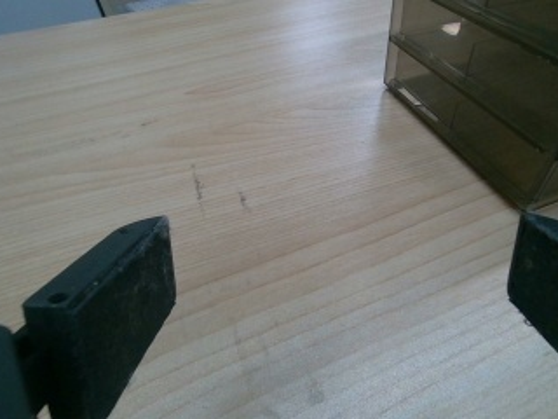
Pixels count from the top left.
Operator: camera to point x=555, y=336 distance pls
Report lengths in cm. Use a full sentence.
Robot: The distance from the camera to point x=555, y=336 is 8 cm.
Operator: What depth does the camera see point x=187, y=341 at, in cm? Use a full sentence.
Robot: Point x=187, y=341 sits 15 cm from the camera.
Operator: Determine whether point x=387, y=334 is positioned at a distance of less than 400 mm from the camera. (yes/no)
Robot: Yes
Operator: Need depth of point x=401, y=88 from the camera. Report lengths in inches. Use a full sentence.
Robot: Point x=401, y=88 appears at a camera distance of 9 in.
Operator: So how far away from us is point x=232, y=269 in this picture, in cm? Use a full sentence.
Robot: Looking through the camera, point x=232, y=269 is about 17 cm away.
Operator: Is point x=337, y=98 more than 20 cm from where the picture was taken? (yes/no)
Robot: Yes
